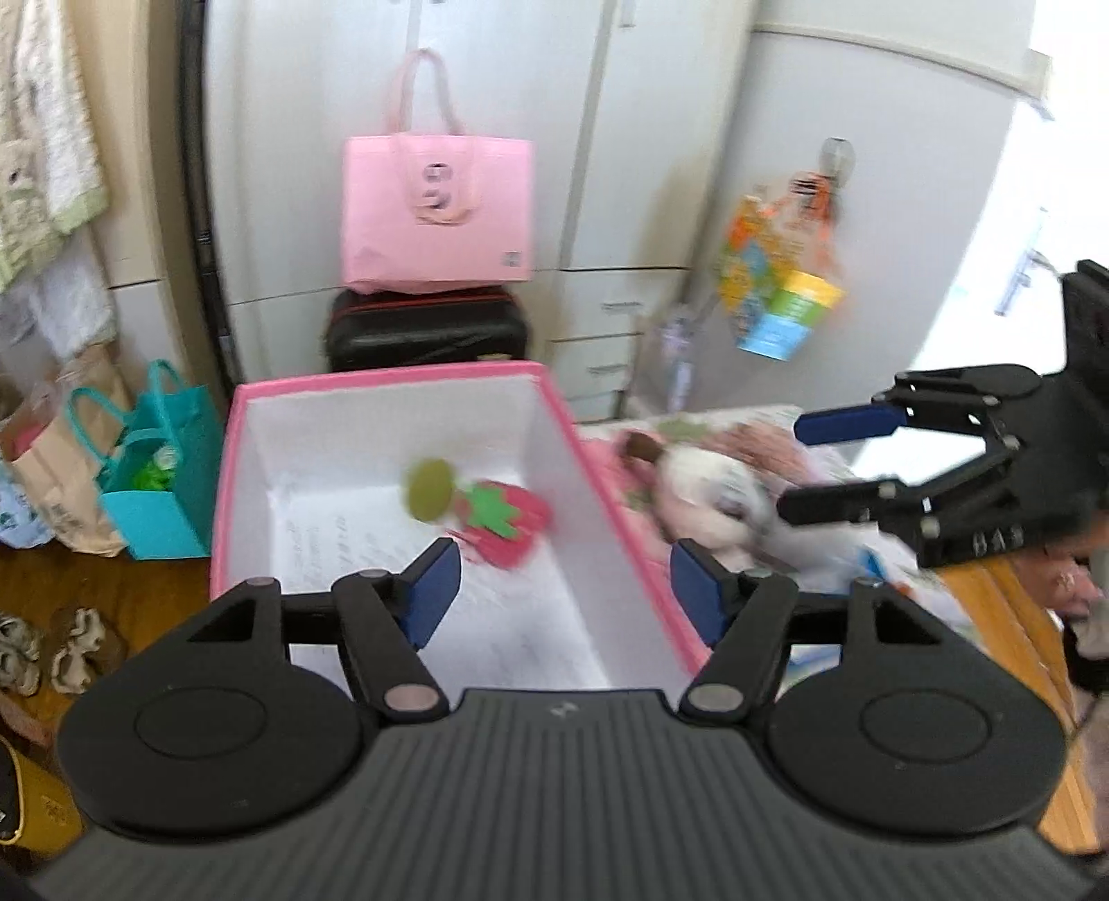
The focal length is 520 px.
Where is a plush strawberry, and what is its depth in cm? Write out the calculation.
Pixel: (502, 518)
Edge pixels: (459, 492), (534, 543)
Span in pixels = √((534 − 459)² + (543 − 492)²) = 91 px
Actual span ≈ 6.3 cm
Depth = focal length × actual span ÷ span in pixels = 520 × 6.3 ÷ 91 = 36.0 cm
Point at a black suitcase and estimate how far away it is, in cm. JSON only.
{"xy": [379, 330], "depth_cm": 80.0}
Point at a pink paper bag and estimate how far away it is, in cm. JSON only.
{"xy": [437, 211], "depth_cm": 78.0}
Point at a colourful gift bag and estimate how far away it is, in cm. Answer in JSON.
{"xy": [159, 477], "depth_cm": 72.5}
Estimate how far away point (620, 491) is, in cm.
42.9
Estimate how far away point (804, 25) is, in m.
0.728
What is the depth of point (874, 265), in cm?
73.1
